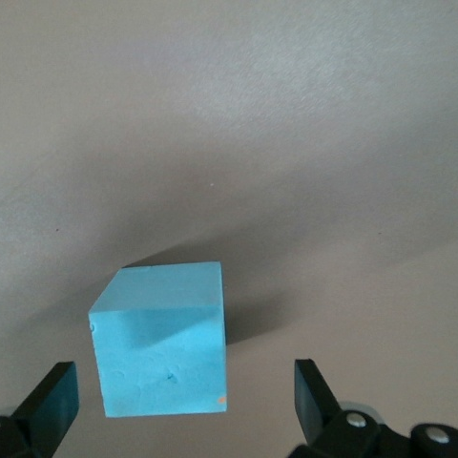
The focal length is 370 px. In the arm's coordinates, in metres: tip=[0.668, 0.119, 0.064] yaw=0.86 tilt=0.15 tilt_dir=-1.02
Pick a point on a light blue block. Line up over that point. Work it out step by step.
Light blue block: at (157, 339)
Going straight down, the gripper lands at: (188, 354)
Offset right in the picture ≈ -0.014 m
Offset up in the picture ≈ 0.008 m
Picture right, in the arm's axes = (cos(yaw), sin(yaw)) = (cos(0.86), sin(0.86)) = (0.652, 0.758)
Picture up, in the arm's axes = (-sin(yaw), cos(yaw)) = (-0.758, 0.652)
Move = offset right · picture right + offset up · picture up = -0.014 · (0.652, 0.758) + 0.008 · (-0.758, 0.652) = (-0.015, -0.005) m
New position = tip + move = (0.668, 0.119) + (-0.015, -0.005) = (0.653, 0.114) m
Distance to move = √((-0.015)² + (-0.005)²) = 0.016 m
Lined up to begin with (within 0.02 m)? 0.016 < 0.02, so yes
